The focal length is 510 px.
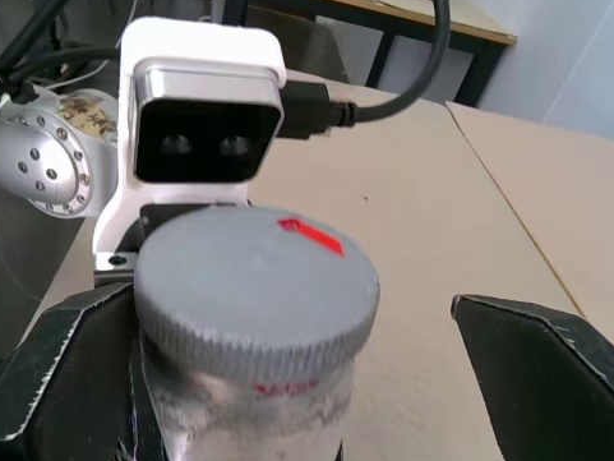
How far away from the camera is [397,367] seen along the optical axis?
31.3cm

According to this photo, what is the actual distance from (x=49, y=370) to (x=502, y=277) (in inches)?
16.37

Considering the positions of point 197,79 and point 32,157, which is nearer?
point 197,79

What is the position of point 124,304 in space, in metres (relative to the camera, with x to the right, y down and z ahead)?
(-0.033, 0.013, 0.087)

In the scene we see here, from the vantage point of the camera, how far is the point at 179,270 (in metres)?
0.094

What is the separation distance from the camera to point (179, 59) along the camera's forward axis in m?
0.133

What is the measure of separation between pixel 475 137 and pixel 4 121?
58.5cm

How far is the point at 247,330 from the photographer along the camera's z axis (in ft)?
0.269

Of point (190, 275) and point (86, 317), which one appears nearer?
point (86, 317)

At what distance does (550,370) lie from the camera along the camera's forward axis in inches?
2.99

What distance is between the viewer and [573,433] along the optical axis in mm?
71

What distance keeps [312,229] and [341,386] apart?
0.038 meters

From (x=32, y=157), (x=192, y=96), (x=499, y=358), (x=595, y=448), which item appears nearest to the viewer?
(x=595, y=448)

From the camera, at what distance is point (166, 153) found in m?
0.148

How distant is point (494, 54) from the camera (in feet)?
4.175

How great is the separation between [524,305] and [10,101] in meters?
0.229

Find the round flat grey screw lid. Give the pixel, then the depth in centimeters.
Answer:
(258, 287), 9.2 centimeters

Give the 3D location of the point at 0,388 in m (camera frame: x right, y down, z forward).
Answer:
(-0.038, 0.019, 0.058)
